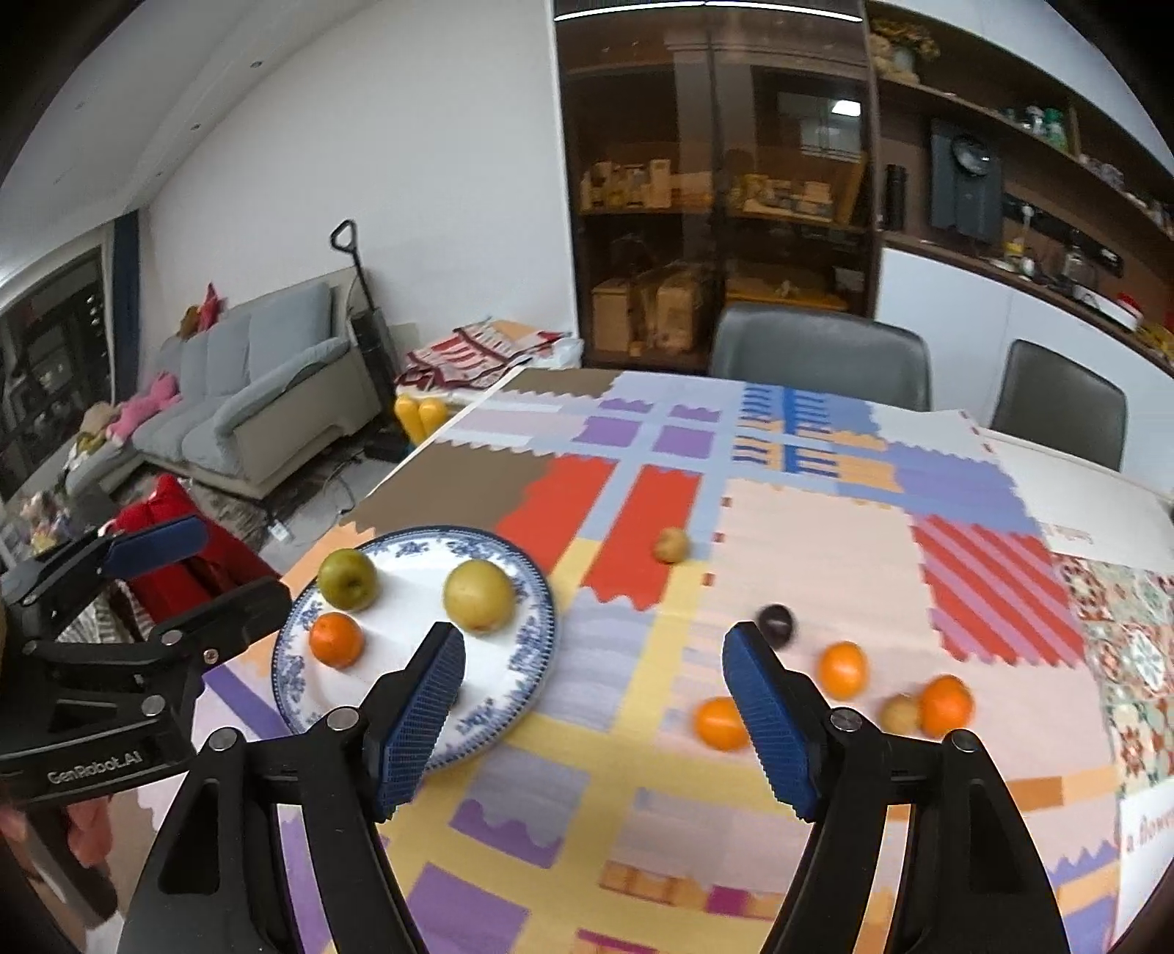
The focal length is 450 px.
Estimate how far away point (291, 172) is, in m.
1.427
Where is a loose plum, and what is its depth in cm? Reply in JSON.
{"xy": [776, 626], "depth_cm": 26.1}
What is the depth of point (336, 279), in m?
1.696
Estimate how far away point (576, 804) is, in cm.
20.1
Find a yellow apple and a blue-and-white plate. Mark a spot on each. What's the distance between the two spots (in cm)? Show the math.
Yellow apple: pixel (479, 595), depth ≈ 27.2 cm
Blue-and-white plate: pixel (540, 624), depth ≈ 28.8 cm
Gap in the image plane ≈ 4.2 cm
Depth gap = 28.8 − 27.2 = 1.6 cm
Distance = √(gap in the image plane² + depth gap²) = √(4.2² + 1.6²) = 4.5 cm
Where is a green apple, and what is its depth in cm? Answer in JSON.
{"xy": [347, 580], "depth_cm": 29.1}
